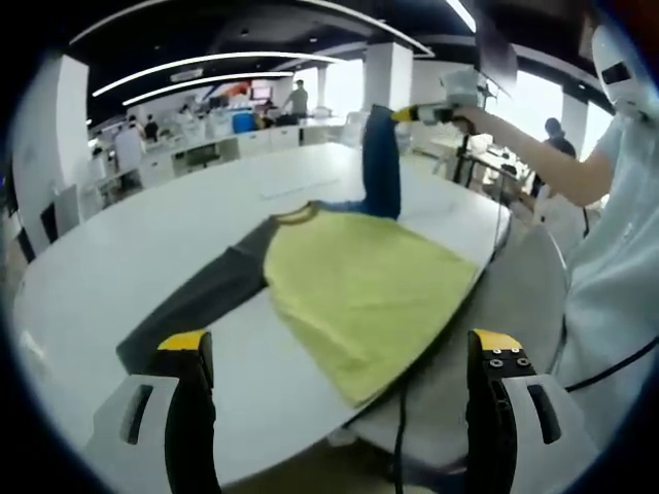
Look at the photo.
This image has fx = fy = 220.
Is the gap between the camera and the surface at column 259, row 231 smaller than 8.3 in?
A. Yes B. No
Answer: B
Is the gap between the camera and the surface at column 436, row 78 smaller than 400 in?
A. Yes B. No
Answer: A
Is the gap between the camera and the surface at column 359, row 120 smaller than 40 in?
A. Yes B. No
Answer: B
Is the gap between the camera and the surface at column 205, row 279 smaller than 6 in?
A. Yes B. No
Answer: B
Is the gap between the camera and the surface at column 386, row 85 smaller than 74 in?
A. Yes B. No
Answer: B
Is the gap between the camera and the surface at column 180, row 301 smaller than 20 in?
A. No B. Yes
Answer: B
